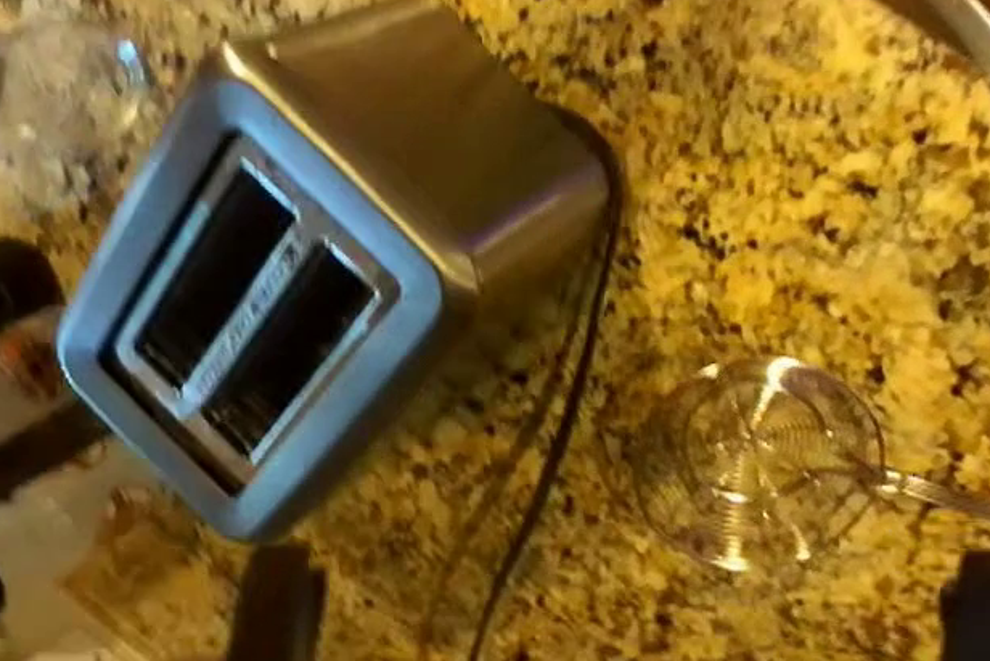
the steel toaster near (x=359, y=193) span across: 18.1 centimetres
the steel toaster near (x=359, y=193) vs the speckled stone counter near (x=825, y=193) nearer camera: the steel toaster
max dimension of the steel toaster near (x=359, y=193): 31.5 centimetres
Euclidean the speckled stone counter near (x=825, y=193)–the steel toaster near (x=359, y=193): 26.6 centimetres
